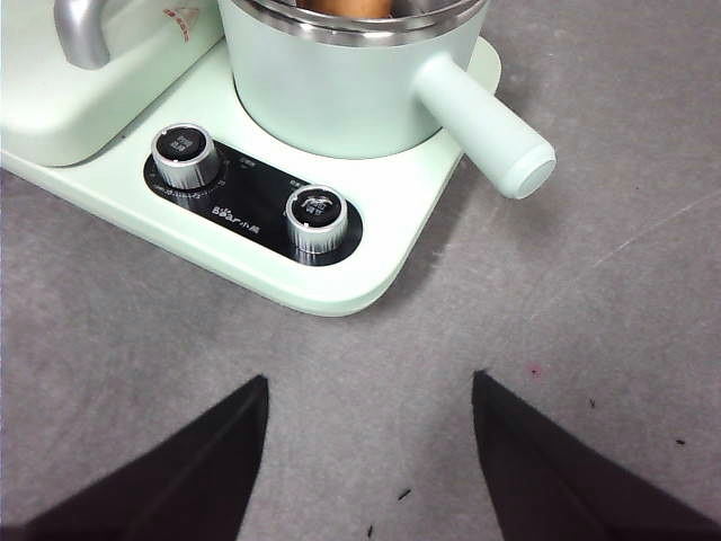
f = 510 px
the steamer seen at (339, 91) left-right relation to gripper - Left
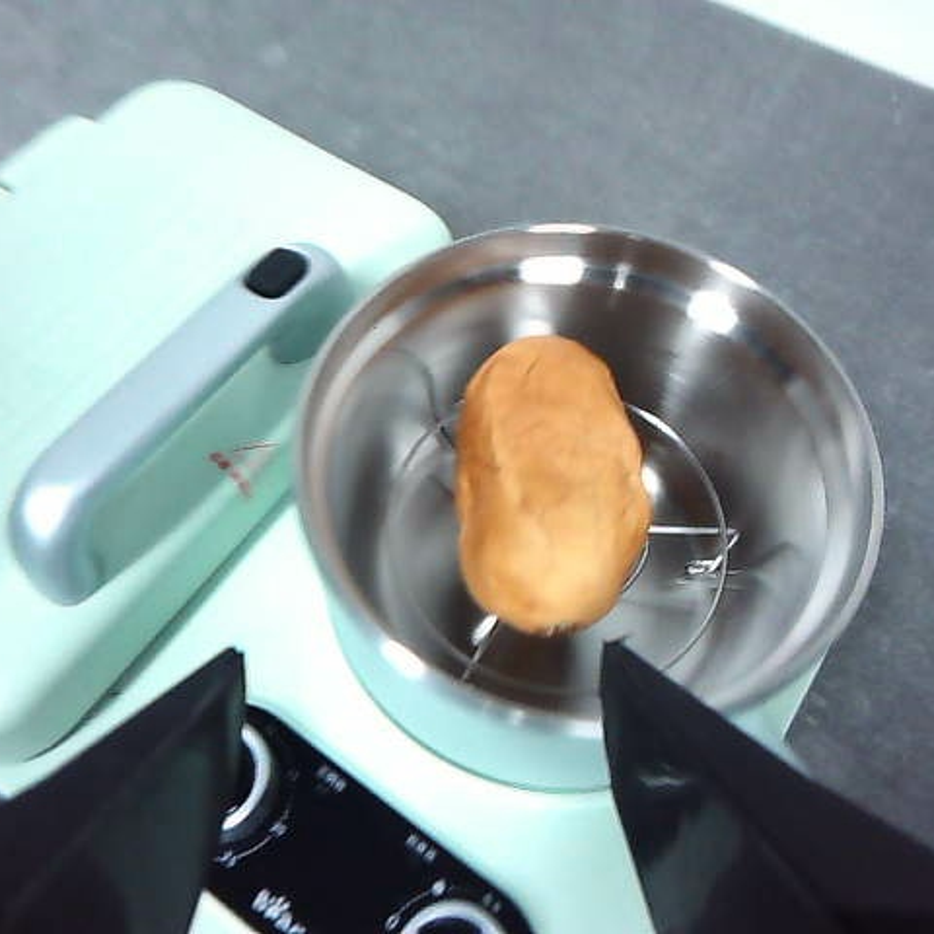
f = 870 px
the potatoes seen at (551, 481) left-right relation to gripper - Right
